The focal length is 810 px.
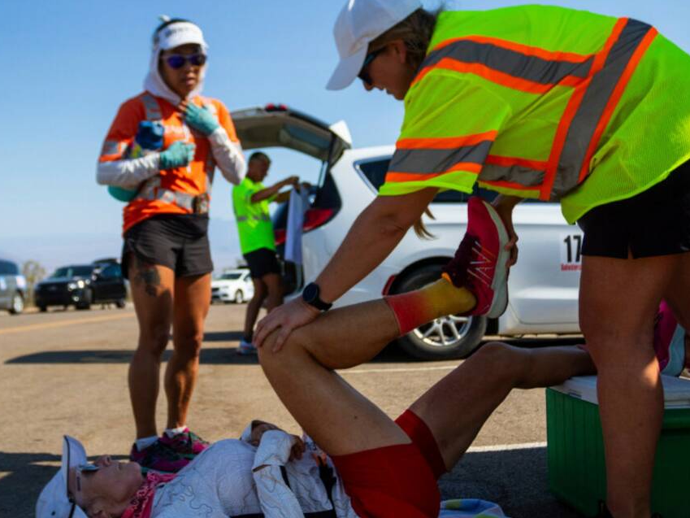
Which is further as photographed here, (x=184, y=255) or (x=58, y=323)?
(x=58, y=323)

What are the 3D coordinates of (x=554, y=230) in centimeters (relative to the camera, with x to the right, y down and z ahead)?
(178, -24, 695)

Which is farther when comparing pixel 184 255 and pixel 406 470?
pixel 184 255

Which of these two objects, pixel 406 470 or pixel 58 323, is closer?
pixel 406 470

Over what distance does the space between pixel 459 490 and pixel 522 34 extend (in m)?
1.83

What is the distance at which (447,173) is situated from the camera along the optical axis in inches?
85.9

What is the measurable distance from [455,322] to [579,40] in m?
4.91

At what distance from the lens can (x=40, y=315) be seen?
20.3 m

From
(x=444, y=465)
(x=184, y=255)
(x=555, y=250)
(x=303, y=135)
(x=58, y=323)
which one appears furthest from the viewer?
(x=58, y=323)

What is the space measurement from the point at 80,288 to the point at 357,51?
24.8m

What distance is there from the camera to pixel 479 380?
2.70 meters

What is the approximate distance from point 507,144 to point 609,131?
0.95 feet

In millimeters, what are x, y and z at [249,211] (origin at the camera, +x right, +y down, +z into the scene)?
(-989, -494, 8283)

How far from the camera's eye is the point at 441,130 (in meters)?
2.20

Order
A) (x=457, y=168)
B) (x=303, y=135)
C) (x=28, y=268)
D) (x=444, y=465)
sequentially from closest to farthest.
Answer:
1. (x=457, y=168)
2. (x=444, y=465)
3. (x=303, y=135)
4. (x=28, y=268)

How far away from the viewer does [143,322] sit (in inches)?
154

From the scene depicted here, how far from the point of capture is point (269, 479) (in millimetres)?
2370

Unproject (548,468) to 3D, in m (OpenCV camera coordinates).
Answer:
(0.77, 0.80, 3.09)

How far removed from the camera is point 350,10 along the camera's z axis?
236cm

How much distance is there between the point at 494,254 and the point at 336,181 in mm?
4488

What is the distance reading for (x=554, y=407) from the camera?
3035 millimetres

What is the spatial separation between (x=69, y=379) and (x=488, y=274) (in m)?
5.56

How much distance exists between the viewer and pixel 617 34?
93.1 inches
